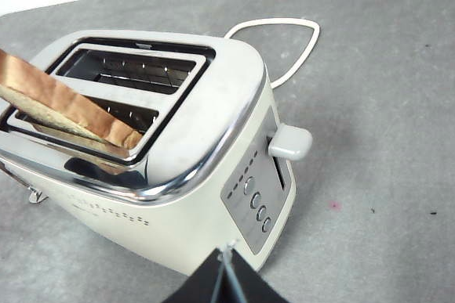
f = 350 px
Input: Sideways distance, fingertips to the toaster?
Output: left 0.015 meters
Input: What's the remaining forward stroke to the bread?
Output: 0.092 meters
Input: Along the gripper's pointing direction, would the toaster lie beyond a 0.05 meters advance? True or false?
Output: true
Input: In the wrist view, how should the gripper be shifted to sit in line with the white lever?
Output: right 0.045 meters, then up 0.009 meters
Input: How much does the wrist need to advance for the fingertips to be even with the white lever?
Output: 0.136 meters
Input: how much to nudge the hand left or right for the button seen at <256, 199>
Output: right 0.021 meters
Input: Is the gripper more to the left than the bread is? True or false?
Output: false
Input: How far must you still advance to be level with the button seen at <256, 199>?
Output: 0.136 meters
